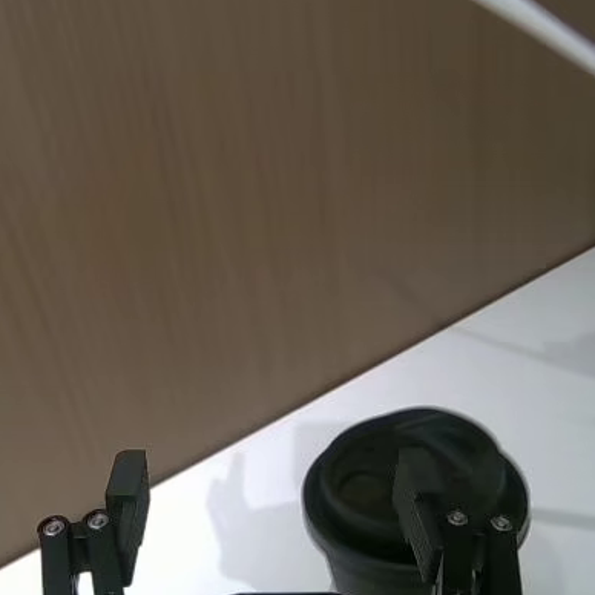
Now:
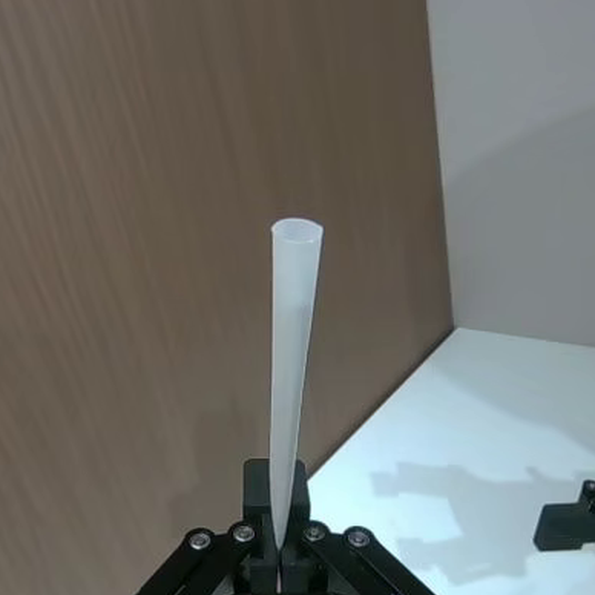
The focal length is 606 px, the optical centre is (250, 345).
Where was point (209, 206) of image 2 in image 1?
out of view
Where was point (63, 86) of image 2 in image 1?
out of view
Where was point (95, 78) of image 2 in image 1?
out of view
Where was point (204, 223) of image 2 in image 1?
out of view
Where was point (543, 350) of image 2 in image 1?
out of view
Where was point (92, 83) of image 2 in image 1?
out of view
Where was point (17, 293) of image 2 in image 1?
out of view
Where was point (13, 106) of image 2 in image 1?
out of view
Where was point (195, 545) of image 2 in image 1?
on the gripper
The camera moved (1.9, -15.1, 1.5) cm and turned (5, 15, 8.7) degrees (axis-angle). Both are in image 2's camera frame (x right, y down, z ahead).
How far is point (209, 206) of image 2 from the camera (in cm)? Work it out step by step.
Match in image 1: out of view, so can't triangulate
Depth: about 44.0 cm
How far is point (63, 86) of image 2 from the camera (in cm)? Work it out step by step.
Match in image 1: out of view, so can't triangulate
Depth: about 34.1 cm
